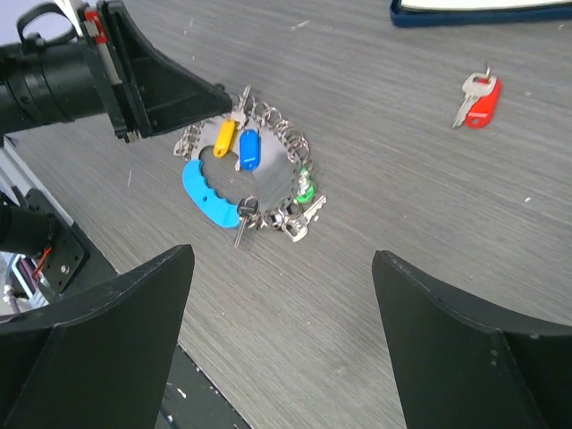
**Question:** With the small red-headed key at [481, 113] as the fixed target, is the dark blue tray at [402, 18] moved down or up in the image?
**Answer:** Down.

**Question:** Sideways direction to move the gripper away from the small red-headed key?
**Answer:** Left.

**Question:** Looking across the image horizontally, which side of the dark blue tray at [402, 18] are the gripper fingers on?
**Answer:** Left.

